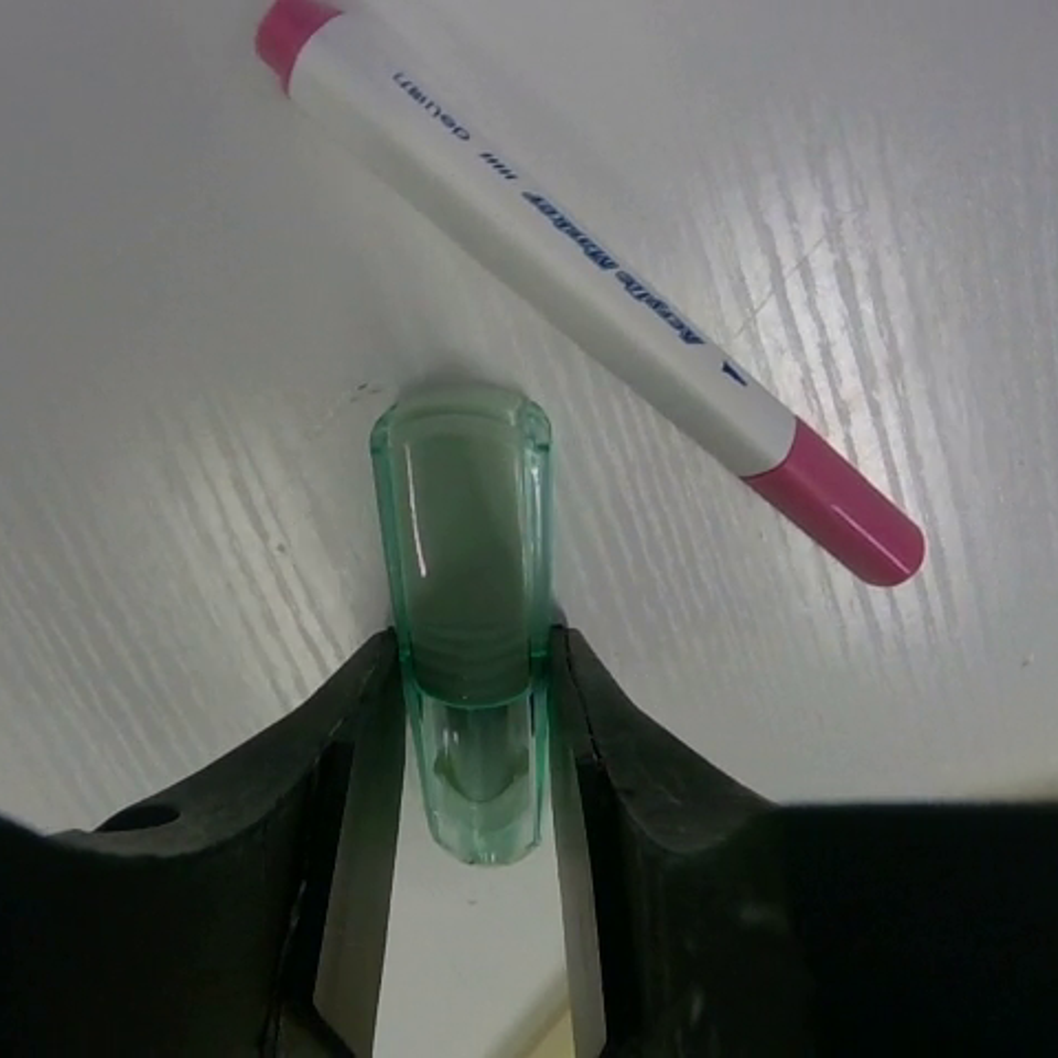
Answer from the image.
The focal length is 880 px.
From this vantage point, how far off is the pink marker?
11.4 cm
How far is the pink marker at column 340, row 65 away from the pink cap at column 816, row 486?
9.0 cm
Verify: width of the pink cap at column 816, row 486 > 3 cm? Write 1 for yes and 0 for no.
0
